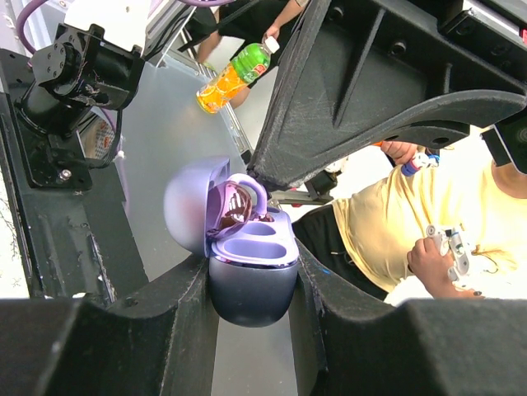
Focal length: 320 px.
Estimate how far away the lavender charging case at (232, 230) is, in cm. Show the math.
True size: about 5.3 cm
Edge pixels: (192, 163), (283, 315)
Size in the image = sqrt((283 - 192)^2 + (315 - 163)^2) = 177 px
Distance = focal length * true size / size in the image = 320 * 5.3 / 177 = 9.6 cm
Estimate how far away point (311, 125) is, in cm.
11.7
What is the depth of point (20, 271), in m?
0.297
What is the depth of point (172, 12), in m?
0.633
